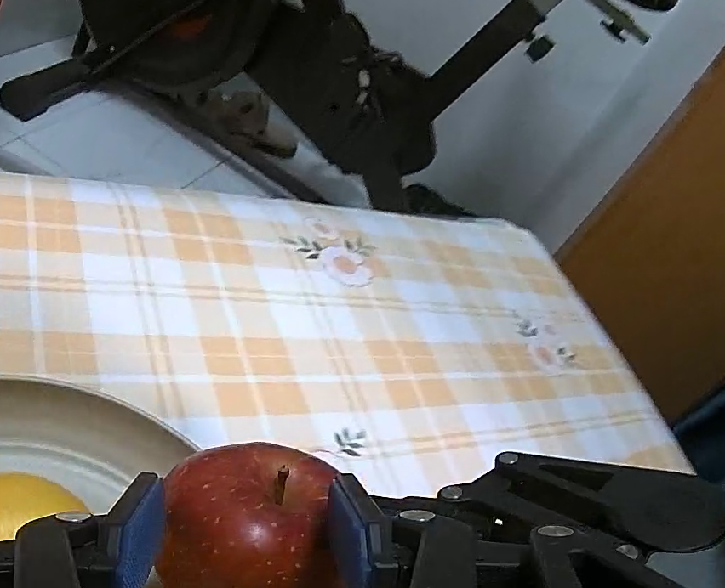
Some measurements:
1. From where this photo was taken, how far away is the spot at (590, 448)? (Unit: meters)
0.421
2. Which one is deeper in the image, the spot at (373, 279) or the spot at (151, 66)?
spot at (151, 66)
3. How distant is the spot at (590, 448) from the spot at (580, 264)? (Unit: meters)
0.460
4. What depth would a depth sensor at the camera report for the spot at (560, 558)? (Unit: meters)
0.089
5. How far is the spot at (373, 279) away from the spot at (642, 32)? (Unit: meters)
0.809
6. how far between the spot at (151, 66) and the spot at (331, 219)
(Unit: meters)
0.974
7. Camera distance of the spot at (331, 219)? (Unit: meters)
0.458
